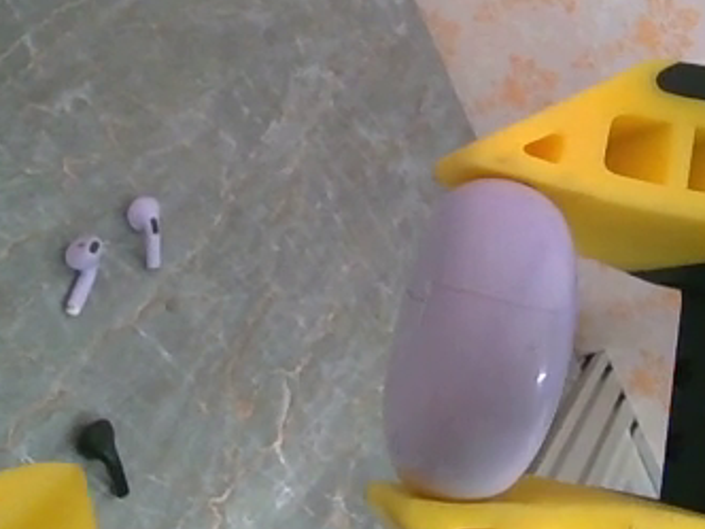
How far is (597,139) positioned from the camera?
0.419 feet

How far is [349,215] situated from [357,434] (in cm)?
13.1

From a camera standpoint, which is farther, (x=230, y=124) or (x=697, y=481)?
(x=230, y=124)

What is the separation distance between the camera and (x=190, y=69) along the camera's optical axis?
0.440 metres

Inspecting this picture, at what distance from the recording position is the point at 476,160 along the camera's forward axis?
127 mm

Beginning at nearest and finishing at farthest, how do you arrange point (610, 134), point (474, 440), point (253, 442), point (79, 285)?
point (474, 440), point (610, 134), point (79, 285), point (253, 442)

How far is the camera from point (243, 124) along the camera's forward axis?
0.462 meters

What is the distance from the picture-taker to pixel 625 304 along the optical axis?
0.720 meters

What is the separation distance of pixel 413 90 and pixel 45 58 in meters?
0.301

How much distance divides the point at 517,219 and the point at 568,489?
45 mm

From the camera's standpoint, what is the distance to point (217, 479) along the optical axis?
38.9 cm

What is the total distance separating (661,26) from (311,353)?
15.04 inches

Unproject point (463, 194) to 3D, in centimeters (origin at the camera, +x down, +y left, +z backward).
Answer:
(-1.0, -1.6, -12.1)

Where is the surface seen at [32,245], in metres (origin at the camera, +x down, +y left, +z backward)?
(-0.008, 0.129, -0.349)

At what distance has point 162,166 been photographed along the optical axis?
0.410 meters

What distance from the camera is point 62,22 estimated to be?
15.23 inches

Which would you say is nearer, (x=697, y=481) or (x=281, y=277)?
(x=697, y=481)

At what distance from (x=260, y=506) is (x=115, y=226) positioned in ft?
0.478

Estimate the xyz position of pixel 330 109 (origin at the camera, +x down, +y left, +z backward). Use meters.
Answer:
(-0.099, 0.013, -0.527)

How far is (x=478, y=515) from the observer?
0.388ft

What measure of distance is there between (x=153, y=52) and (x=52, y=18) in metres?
0.056

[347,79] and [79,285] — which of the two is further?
[347,79]

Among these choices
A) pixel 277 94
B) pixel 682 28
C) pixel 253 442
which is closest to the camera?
pixel 253 442
